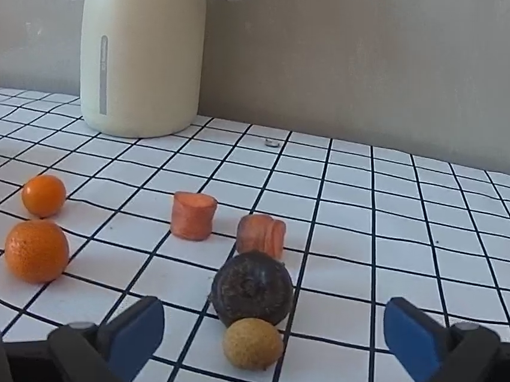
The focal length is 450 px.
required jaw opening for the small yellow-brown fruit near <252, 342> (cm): 2.9
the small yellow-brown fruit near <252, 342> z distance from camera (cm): 19.9
